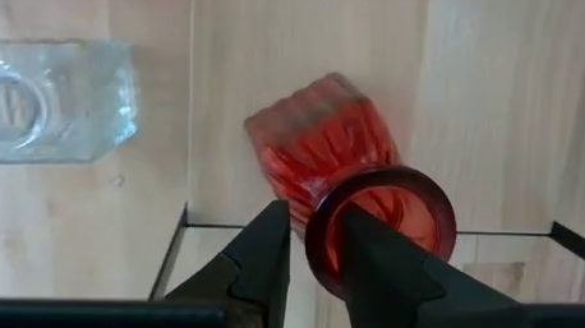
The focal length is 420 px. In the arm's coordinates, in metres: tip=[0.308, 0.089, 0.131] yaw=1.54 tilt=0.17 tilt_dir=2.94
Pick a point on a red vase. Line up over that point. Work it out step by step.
Red vase: at (318, 133)
Spot straight below the gripper: (318, 219)
Offset right in the picture: about 0.004 m
Offset up in the picture: about 0.018 m
Picture right, in the arm's axes = (cos(yaw), sin(yaw)) = (cos(1.54), sin(1.54)) = (0.031, 1.000)
Picture up, in the arm's axes = (-sin(yaw), cos(yaw)) = (-1.000, 0.031)
Move = offset right * picture right + offset up * picture up = 0.004 * (0.031, 1.000) + 0.018 * (-1.000, 0.031) = (-0.018, 0.005) m
New position = tip + move = (0.308, 0.089) + (-0.018, 0.005) = (0.290, 0.094) m
Distance to move = sqrt((-0.018)^2 + 0.005^2) = 0.019 m
Lined up to begin with (within 0.02 m)? 0.019 < 0.02, so yes
